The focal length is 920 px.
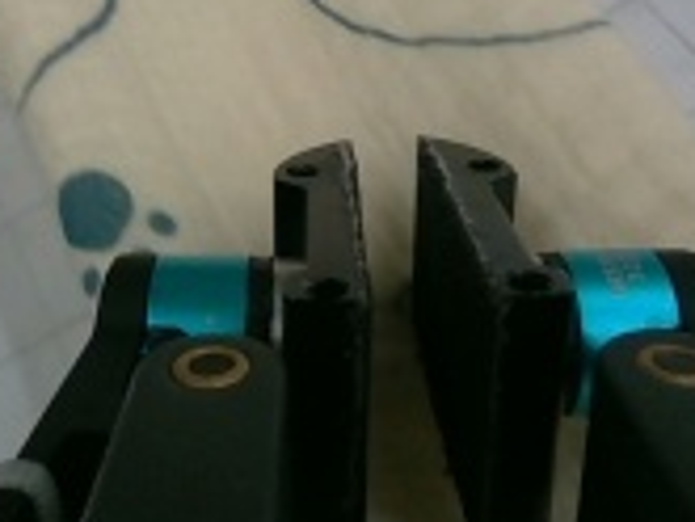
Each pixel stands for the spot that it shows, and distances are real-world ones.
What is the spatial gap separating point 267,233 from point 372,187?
0.01 meters

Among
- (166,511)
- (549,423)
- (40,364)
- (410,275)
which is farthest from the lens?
(40,364)

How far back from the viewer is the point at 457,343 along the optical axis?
85 millimetres

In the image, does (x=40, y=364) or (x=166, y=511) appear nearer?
(x=166, y=511)

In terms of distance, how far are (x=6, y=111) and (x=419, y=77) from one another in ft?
0.22

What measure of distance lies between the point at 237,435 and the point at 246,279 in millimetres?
24

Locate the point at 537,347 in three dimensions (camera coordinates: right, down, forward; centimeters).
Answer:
(1.5, 0.7, 7.5)

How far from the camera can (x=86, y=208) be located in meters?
0.11

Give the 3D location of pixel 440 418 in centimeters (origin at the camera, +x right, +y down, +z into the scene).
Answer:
(0.9, 1.5, 9.3)

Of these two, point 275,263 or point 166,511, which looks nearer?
point 166,511

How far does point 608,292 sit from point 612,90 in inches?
1.31

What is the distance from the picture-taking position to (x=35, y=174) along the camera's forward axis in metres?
0.13

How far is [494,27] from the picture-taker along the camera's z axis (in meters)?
0.11

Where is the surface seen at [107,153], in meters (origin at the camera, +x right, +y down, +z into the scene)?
(-0.028, -0.013, 0.106)

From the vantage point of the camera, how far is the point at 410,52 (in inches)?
4.31

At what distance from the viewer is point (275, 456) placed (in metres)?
0.06

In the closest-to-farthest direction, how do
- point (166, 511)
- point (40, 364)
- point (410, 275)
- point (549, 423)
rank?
point (166, 511) → point (549, 423) → point (410, 275) → point (40, 364)

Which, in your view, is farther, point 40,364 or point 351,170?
point 40,364

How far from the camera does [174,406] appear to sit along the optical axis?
2.49 inches

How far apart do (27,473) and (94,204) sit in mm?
46

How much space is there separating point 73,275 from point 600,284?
7.1 centimetres

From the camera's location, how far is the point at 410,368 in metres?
0.10

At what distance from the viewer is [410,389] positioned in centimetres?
9.6
